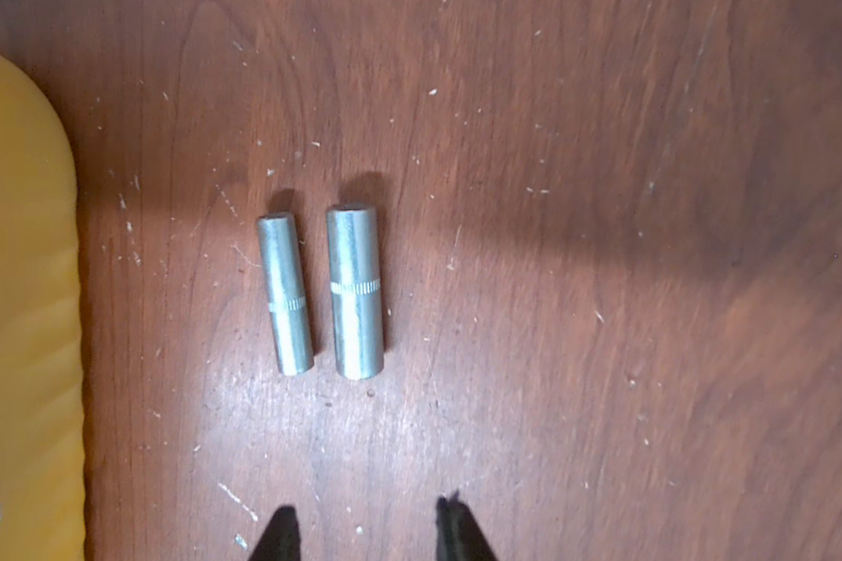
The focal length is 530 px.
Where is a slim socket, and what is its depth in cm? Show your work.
Pixel: (351, 218)
Edge pixels: (350, 203), (361, 378)
Size in the image = √((361 - 350)² + (378 - 203)²) = 175 px
Physical size ≈ 4.8 cm
Depth = focal length × physical size / size in the image = 530 × 4.8 / 175 = 14.5 cm
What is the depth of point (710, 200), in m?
0.14
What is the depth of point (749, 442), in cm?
14.4
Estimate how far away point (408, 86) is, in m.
0.15
